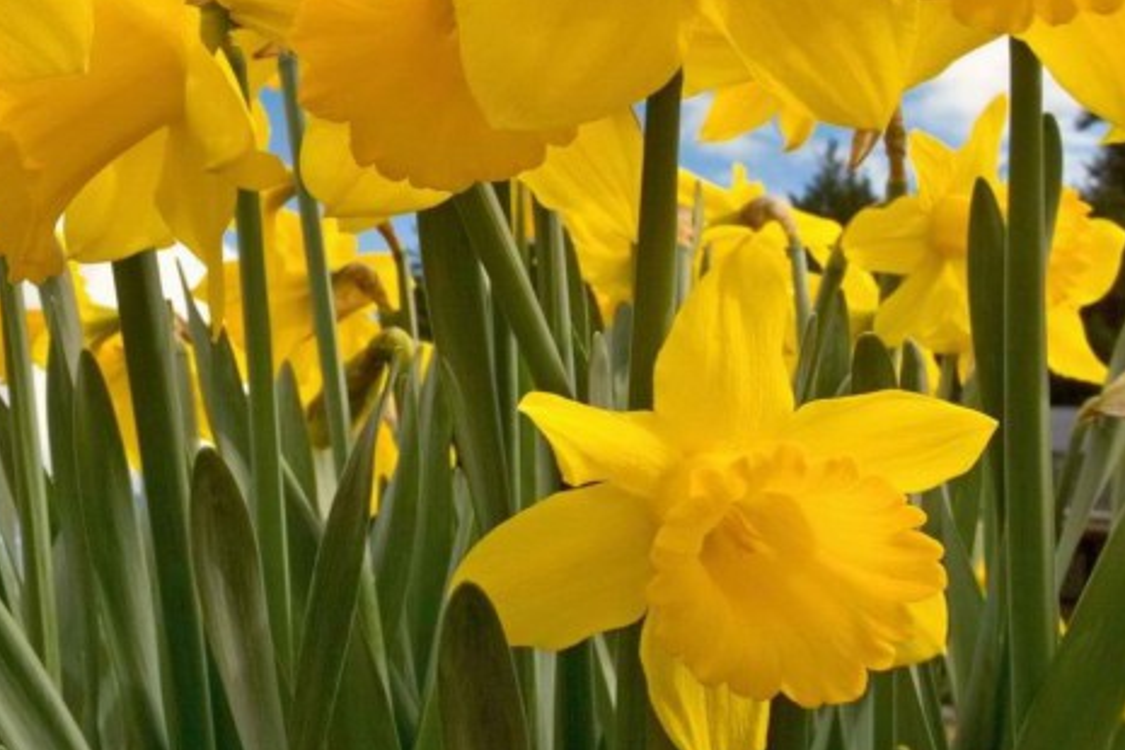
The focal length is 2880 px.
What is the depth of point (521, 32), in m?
0.37
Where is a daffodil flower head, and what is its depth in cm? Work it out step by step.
Position in the image: (734, 523)
Endpoints: (521, 644), (932, 397)
Size in the image = sqrt((932 - 521)^2 + (644 - 397)^2) = 480 px
True size: about 7.1 cm
Distance = focal length * true size / size in the image = 2880 * 7.1 / 480 = 42.6 cm
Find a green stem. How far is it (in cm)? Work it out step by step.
Position in the image: (1024, 395)
Endpoints: (1019, 42), (1019, 724)
Size in the image = 724 - 42 = 682 px
True size: about 11.0 cm
Distance = focal length * true size / size in the image = 2880 * 11.0 / 682 = 46.5 cm
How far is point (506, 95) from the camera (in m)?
0.37
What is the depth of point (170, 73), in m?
0.45
